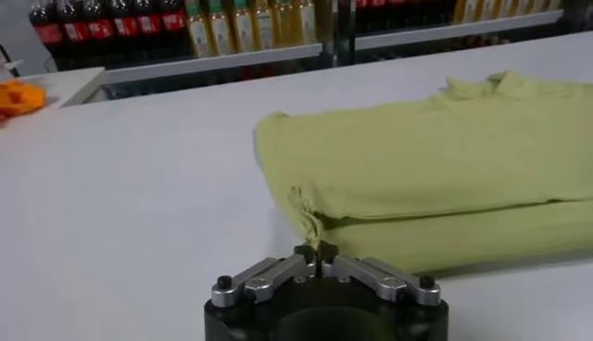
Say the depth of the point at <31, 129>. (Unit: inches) The camera is separated from the point at <31, 129> by 19.0 inches.
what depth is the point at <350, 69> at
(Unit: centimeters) The point at <350, 69> appears at a camera distance of 59.3 centimeters.
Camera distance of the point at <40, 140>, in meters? The distance between the lens and the point at <40, 140> is 0.449 meters.
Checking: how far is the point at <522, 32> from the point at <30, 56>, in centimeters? Straight-line distance, the point at <522, 32> to the point at <30, 56>: 190.0 centimeters.
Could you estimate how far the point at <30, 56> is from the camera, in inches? Measured from the camera, the point at <30, 56> is 37.0 inches away.
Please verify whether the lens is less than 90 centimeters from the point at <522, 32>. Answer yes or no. No
